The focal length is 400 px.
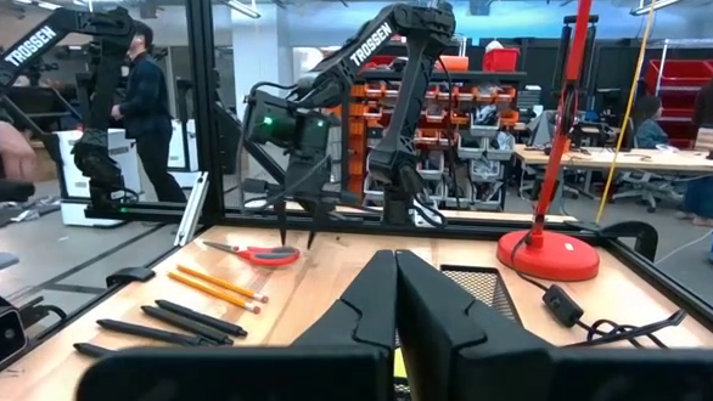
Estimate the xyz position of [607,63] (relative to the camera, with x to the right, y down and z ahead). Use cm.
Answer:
(222.4, -121.2, 347.7)

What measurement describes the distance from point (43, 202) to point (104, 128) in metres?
3.181

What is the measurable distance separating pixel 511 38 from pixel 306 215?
13.508ft

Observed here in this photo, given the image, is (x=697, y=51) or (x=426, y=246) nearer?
(x=426, y=246)

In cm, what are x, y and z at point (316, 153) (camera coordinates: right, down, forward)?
(-6.0, -7.0, 59.5)

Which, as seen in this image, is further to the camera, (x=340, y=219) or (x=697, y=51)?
(x=697, y=51)

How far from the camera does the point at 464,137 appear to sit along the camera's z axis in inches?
82.63

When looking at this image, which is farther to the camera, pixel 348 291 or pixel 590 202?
pixel 590 202

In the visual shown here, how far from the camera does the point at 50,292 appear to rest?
6.324 feet

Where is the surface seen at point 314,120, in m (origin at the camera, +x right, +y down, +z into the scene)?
(-0.063, -0.120, 0.593)

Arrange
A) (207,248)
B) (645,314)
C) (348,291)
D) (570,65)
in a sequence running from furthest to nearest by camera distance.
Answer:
(207,248) → (645,314) → (570,65) → (348,291)

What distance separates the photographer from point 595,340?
415mm

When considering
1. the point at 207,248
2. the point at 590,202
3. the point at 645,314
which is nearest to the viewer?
the point at 645,314

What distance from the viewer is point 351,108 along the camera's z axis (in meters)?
2.389

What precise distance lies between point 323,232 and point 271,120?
0.839 feet

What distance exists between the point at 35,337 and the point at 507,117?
2088 mm

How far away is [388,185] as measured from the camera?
73.2 centimetres

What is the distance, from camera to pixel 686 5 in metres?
3.828

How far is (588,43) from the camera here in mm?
426

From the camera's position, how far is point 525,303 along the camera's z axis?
0.501 metres

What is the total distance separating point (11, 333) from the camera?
1.206 ft

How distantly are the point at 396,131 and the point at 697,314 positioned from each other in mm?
486

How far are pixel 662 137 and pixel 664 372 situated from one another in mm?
3333
